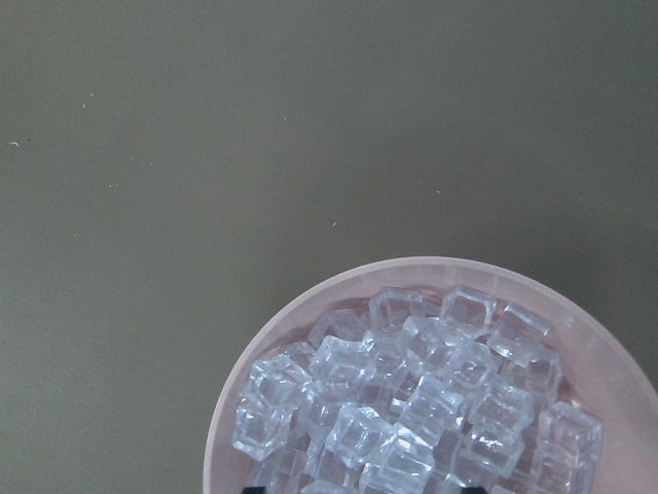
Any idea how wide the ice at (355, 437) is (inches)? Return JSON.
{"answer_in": 0.9}
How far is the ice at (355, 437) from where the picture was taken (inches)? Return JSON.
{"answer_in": 9.2}
